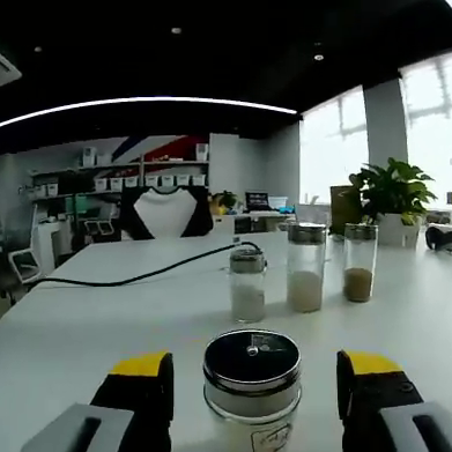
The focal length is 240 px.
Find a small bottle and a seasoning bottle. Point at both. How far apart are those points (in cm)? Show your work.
Small bottle: at (245, 260), depth ≈ 29.2 cm
Seasoning bottle: at (308, 237), depth ≈ 31.5 cm
Offset in the image plane ≈ 8.6 cm
Depth offset = 31.5 − 29.2 = 2.3 cm
Distance = √(offset in the image plane² + depth offset²) = √(8.6² + 2.3²) = 8.9 cm
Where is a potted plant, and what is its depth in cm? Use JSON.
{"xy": [394, 194], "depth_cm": 83.6}
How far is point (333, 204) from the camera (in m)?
1.175
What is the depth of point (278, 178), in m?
4.944
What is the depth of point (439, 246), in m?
0.732
